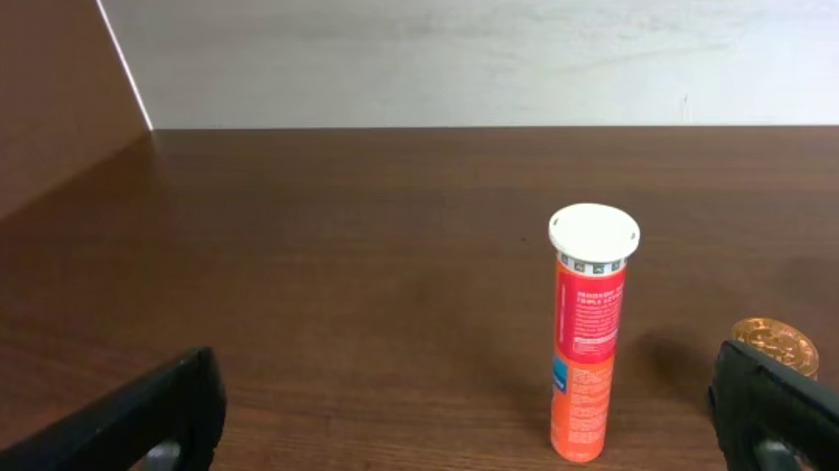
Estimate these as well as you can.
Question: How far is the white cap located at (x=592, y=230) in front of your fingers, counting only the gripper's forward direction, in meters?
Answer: about 0.092 meters

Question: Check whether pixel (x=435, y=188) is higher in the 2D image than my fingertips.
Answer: yes

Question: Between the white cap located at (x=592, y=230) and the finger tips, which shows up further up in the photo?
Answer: the white cap located at (x=592, y=230)

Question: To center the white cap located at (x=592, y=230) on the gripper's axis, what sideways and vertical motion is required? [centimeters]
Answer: right: 4.5 centimeters, then down: 2.3 centimeters

